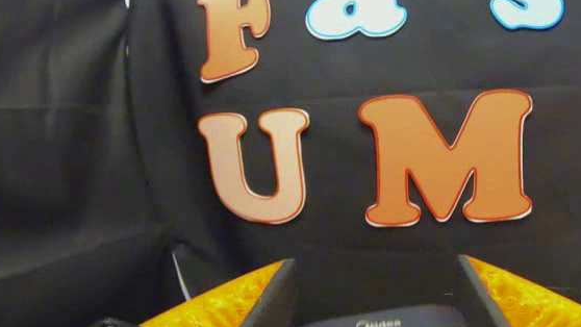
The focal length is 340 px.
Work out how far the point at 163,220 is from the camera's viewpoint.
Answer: roughly 97.7 centimetres
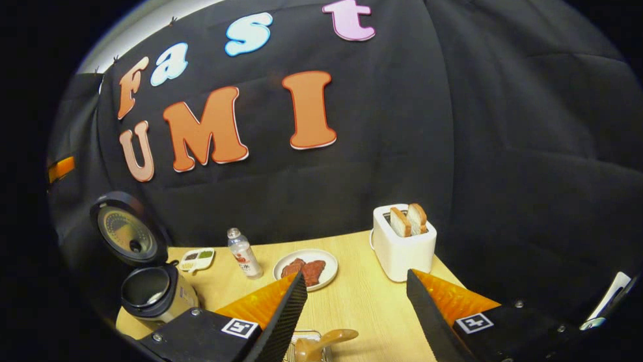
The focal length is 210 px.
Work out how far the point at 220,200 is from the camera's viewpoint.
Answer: roughly 77.9 centimetres
